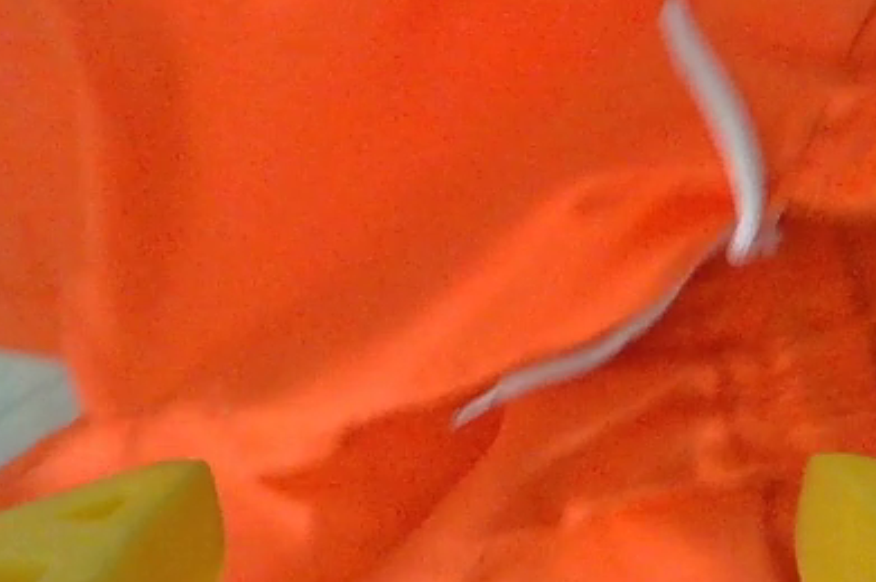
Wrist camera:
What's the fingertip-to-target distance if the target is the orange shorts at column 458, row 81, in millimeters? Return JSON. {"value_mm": 214}
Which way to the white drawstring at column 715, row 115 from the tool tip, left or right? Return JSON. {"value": "right"}
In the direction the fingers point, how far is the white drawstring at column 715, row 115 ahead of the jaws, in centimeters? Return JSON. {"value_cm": 10.8}
